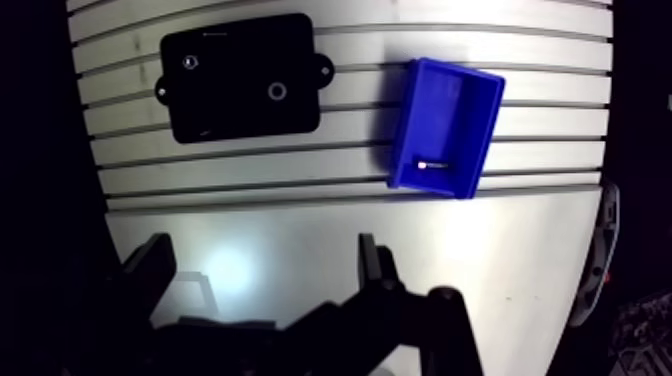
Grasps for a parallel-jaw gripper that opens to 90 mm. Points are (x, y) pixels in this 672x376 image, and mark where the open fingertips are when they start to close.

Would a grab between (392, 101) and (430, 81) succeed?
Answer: No

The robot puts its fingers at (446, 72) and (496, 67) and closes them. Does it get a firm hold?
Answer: No

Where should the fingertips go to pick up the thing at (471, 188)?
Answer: [[458, 127], [505, 117]]

